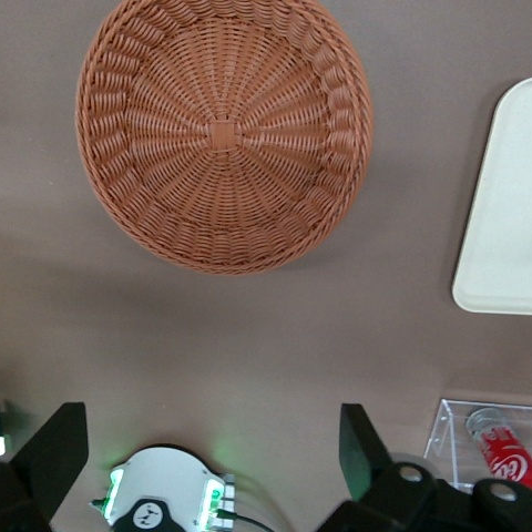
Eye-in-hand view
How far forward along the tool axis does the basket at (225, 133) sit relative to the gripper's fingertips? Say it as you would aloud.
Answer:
thirty-two centimetres
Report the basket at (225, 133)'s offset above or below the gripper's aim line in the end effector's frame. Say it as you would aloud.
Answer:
up: fifteen centimetres
